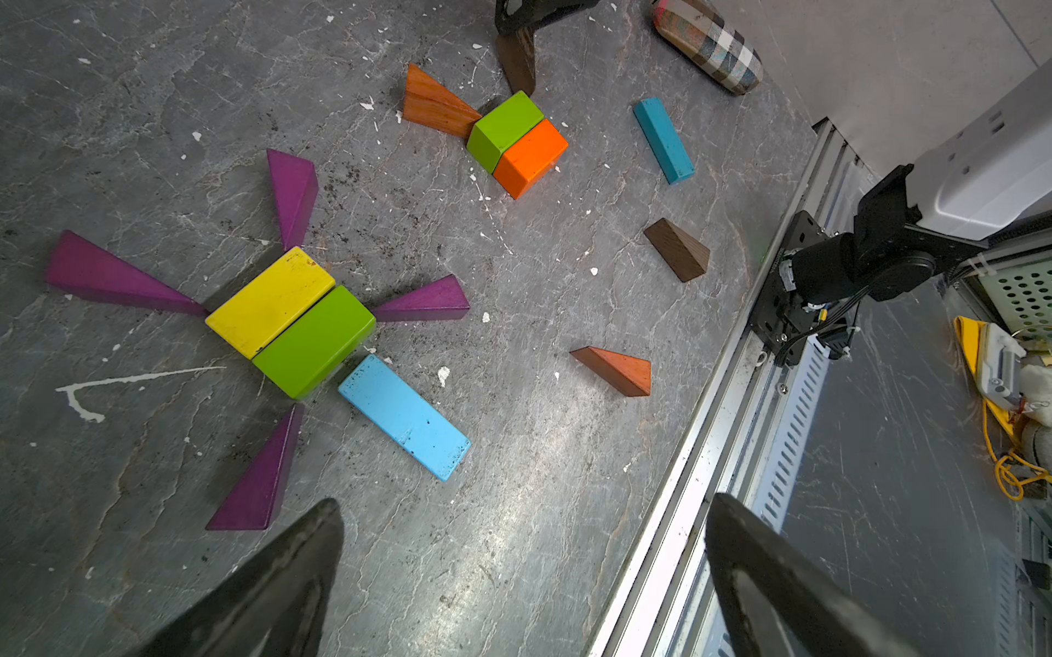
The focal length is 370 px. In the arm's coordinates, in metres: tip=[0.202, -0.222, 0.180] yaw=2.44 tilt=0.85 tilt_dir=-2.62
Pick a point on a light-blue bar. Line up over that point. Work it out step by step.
Light-blue bar: at (404, 414)
Where the gripper would land: (437, 476)
Error right in the picture ≈ -0.023 m
Error up in the picture ≈ 0.035 m
Picture right, in the arm's axes = (cos(yaw), sin(yaw)) = (cos(2.44), sin(2.44)) = (-0.764, 0.645)
Picture up, in the arm's axes = (-sin(yaw), cos(yaw)) = (-0.645, -0.764)
Move = error right · picture right + error up · picture up = -0.023 · (-0.764, 0.645) + 0.035 · (-0.645, -0.764) = (-0.005, -0.042) m
New position = tip + move = (0.202, -0.222) + (-0.005, -0.042) = (0.197, -0.264) m
Distance to move = √((-0.005)² + (-0.042)²) = 0.042 m
Already lined up (within 0.02 m)? 0.042 ≥ 0.02, so no
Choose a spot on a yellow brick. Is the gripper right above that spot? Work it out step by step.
Yellow brick: at (269, 300)
Where the gripper would land: (437, 476)
Error right in the picture ≈ -0.101 m
Error up in the picture ≈ 0.090 m
Picture right, in the arm's axes = (cos(yaw), sin(yaw)) = (cos(2.44), sin(2.44)) = (-0.764, 0.645)
Picture up, in the arm's axes = (-sin(yaw), cos(yaw)) = (-0.645, -0.764)
Move = error right · picture right + error up · picture up = -0.101 · (-0.764, 0.645) + 0.090 · (-0.645, -0.764) = (0.019, -0.134) m
New position = tip + move = (0.202, -0.222) + (0.019, -0.134) = (0.221, -0.356) m
Distance to move = √(0.019² + (-0.134)²) = 0.135 m
Lined up (within 0.02 m)? 0.135 ≥ 0.02, so no
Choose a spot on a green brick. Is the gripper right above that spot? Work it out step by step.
Green brick: at (313, 342)
Where the gripper would land: (437, 476)
Error right in the picture ≈ -0.077 m
Error up in the picture ≈ 0.070 m
Picture right, in the arm's axes = (cos(yaw), sin(yaw)) = (cos(2.44), sin(2.44)) = (-0.764, 0.645)
Picture up, in the arm's axes = (-sin(yaw), cos(yaw)) = (-0.645, -0.764)
Move = error right · picture right + error up · picture up = -0.077 · (-0.764, 0.645) + 0.070 · (-0.645, -0.764) = (0.014, -0.103) m
New position = tip + move = (0.202, -0.222) + (0.014, -0.103) = (0.216, -0.325) m
Distance to move = √(0.014² + (-0.103)²) = 0.104 m
Lined up (within 0.02 m)? 0.104 ≥ 0.02, so no
